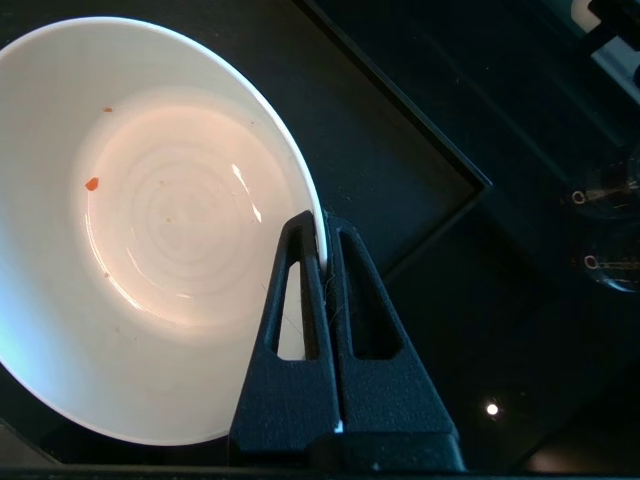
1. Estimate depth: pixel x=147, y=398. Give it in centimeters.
15.0 centimeters
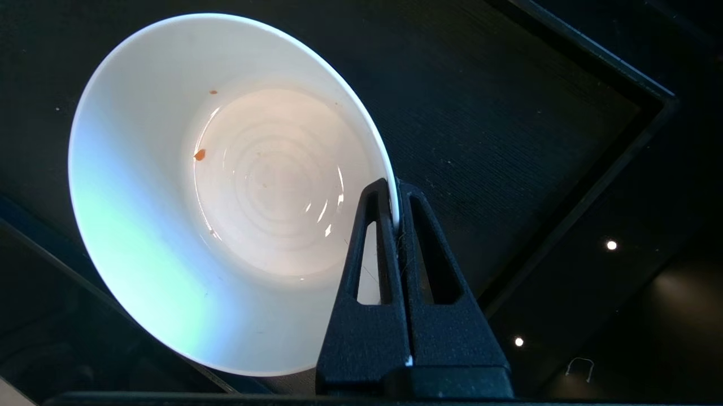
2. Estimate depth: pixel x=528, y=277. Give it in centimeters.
18.9 centimeters
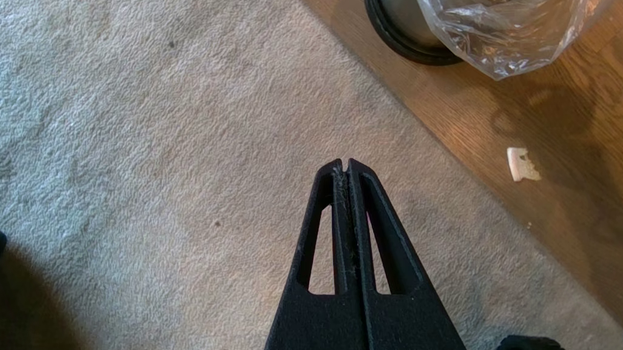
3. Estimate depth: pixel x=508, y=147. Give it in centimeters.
62.7 centimeters
